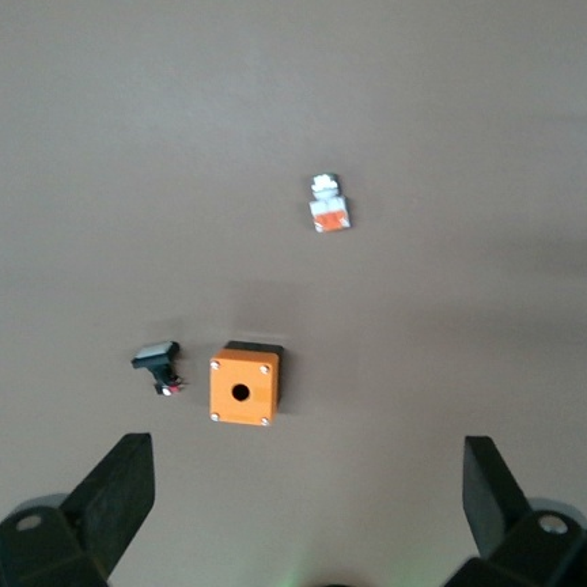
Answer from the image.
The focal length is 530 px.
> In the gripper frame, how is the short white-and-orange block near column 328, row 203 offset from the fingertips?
0.5 cm to the left / 9.5 cm up / 43.4 cm forward
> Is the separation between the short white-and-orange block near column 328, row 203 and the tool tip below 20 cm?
no
